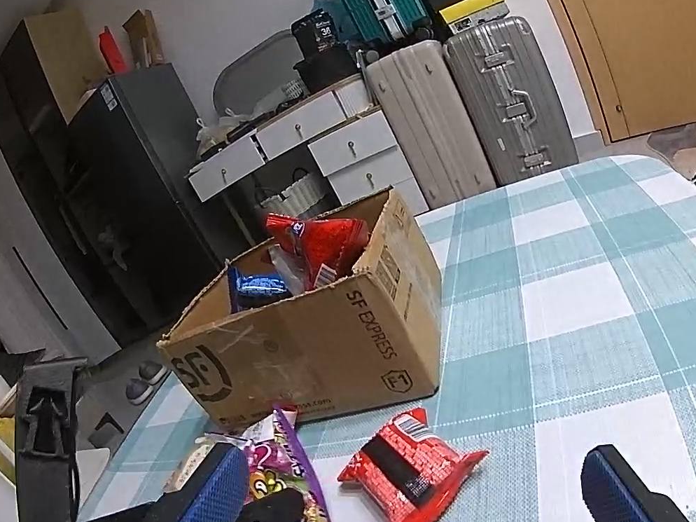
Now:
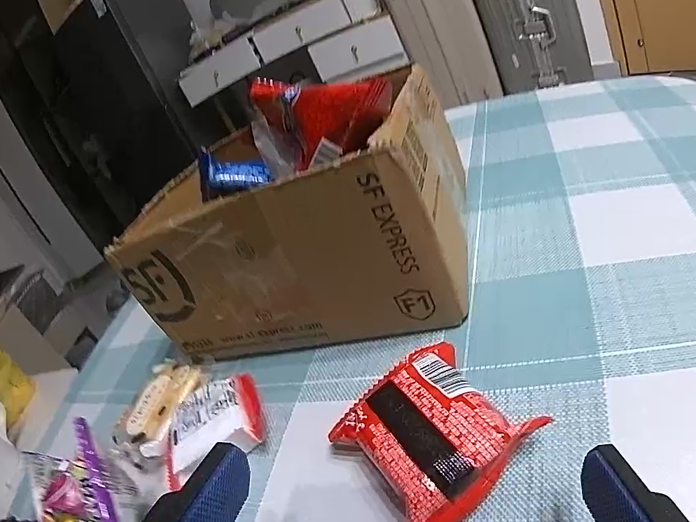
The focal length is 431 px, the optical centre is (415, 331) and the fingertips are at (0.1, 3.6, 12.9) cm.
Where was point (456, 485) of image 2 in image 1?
[420, 497]
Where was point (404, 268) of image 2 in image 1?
[385, 355]
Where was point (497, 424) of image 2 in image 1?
[446, 455]
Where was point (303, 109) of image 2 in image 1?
[307, 241]
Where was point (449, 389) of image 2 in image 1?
[417, 436]
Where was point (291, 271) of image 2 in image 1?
[305, 361]
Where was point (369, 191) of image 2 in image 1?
[355, 303]
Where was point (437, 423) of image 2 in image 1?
[407, 458]
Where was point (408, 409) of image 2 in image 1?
[388, 451]
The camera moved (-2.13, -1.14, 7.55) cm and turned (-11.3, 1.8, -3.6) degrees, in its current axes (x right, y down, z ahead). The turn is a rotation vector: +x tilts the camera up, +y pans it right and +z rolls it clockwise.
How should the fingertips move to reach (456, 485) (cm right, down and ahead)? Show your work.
Match in image 1: (420, 497)
Lens distortion: small
With the camera's turn undone = (420, 497) rotated by (11.3, -1.8, 3.6) degrees = (399, 405)
Disparity in y = 405 - 485 = -80 px
Pixels from centre = 405 - 331 = 74 px
Depth = (focal length * move down - pixels from centre * move ahead) / disparity = (431 * (-1.14) - 74 * 7.55) / (-80) = (-491.34 - 558.7) / (-80) = -1050.04 / (-80) = 13.1 cm
Right of the camera ~ 1.3 cm
Down from the camera ~ 4.9 cm
From the fingertips = (right, down, depth) - fingertips = (1.3, 4.9, 13.1) - (0.1, 3.6, 12.9) = (1.2, 1.3, 0.2) cm
Between the fingers? maybe
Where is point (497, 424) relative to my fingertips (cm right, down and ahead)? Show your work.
Match in image 1: (446, 455)
Lens distortion: small
With the camera's turn undone = (446, 455) rotated by (11.3, -1.8, 3.6) degrees = (427, 368)
Disparity in x = 427 - 497 = -70 px
Pixels from centre = 427 - 415 = 12 px
Depth = (focal length * move right - pixels from centre * move ahead) / disparity = (431 * (-2.13) - 12 * 7.55) / (-70) = (-918.03 - 90.6) / (-70) = -1008.63 / (-70) = 14.4 cm
Right of the camera = (x - centre x) * depth / focal length = (497 - 415) * 14.4 / 431 = 2.7 cm
Down from the camera = (y - centre y) * depth / focal length = (424 - 331) * 14.4 / 431 = 3.1 cm
From the fingertips = (right, down, depth) - fingertips = (2.7, 3.1, 14.4) - (0.1, 3.6, 12.9) = (2.6, -0.5, 1.5) cm
Between the fingers? no
